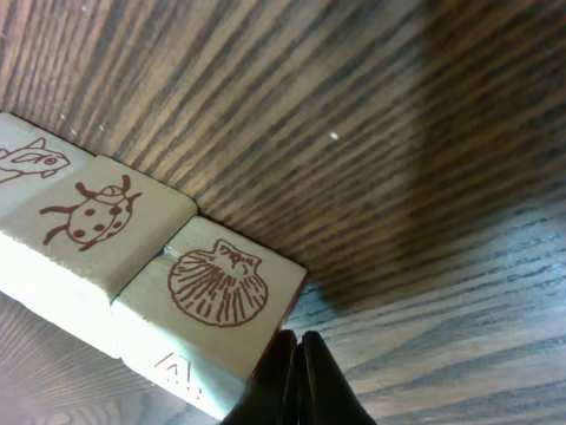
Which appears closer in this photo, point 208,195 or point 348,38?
point 348,38

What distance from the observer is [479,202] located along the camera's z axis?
6.3 cm

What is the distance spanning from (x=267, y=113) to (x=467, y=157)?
0.036 meters

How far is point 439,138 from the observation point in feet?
0.198

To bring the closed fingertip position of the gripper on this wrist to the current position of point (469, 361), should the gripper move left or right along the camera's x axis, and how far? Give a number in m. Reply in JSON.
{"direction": "right", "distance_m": 0.040}

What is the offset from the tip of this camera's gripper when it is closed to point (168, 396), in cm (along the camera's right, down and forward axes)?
(-5.8, 5.3, 8.9)

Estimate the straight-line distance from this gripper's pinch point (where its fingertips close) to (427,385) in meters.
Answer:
0.036

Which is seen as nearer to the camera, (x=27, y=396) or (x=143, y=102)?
(x=143, y=102)

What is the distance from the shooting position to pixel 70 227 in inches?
3.20

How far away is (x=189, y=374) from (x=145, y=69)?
0.063 metres

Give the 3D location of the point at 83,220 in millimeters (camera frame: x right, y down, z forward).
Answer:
(-43, 2, 83)

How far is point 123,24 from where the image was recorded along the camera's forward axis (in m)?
0.073

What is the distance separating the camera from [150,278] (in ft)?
0.266

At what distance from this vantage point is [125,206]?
0.088m

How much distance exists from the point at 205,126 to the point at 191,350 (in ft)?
0.145

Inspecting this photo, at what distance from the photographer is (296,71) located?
6.4cm

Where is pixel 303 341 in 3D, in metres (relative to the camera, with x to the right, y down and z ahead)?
(0.005, 0.029, 0.085)

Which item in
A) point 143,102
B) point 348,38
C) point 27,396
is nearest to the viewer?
point 348,38

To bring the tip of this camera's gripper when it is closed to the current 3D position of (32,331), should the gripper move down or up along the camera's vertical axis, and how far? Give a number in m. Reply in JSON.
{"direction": "down", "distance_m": 0.032}

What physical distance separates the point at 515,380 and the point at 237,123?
82mm

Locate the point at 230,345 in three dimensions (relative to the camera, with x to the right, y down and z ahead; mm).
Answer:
(-10, 26, 75)

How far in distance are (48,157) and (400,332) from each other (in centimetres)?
9.5

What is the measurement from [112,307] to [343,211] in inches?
1.96

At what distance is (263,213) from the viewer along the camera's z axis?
3.40 inches

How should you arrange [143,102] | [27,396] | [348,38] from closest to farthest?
[348,38] < [143,102] < [27,396]

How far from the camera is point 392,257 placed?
7.8 cm
